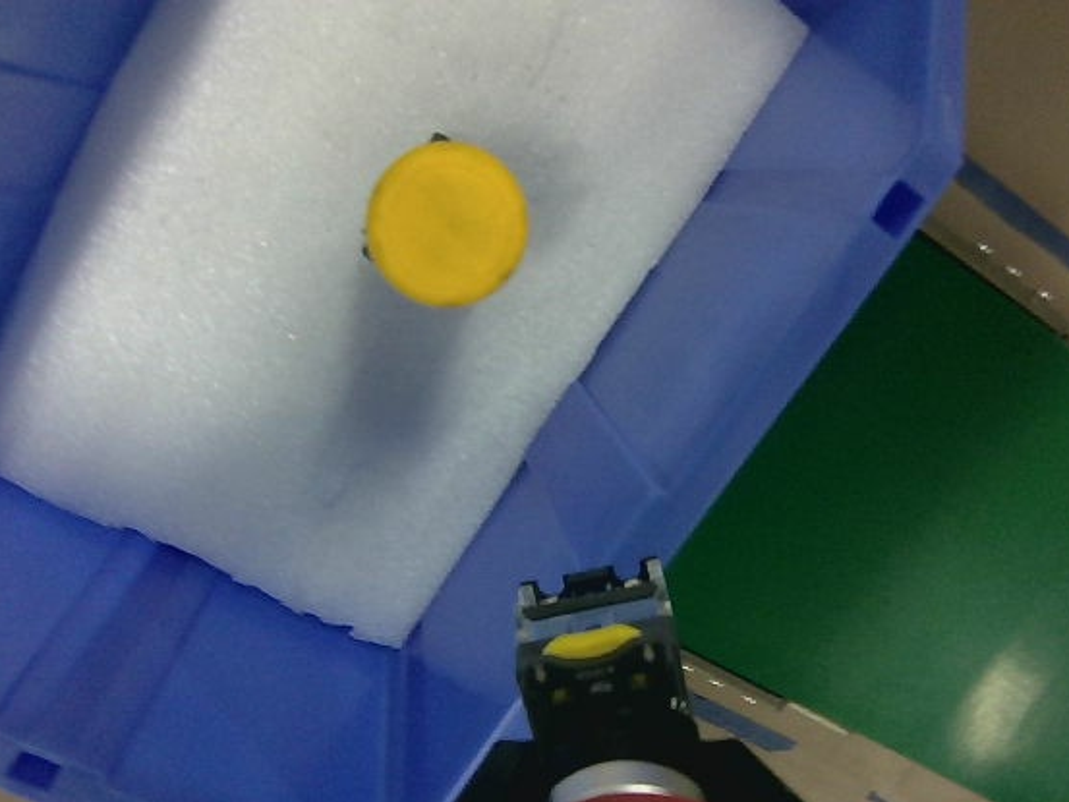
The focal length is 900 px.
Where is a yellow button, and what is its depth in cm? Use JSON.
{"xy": [447, 211], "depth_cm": 20.9}
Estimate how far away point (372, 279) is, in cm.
28.7
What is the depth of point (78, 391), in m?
0.283
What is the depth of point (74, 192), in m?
0.266
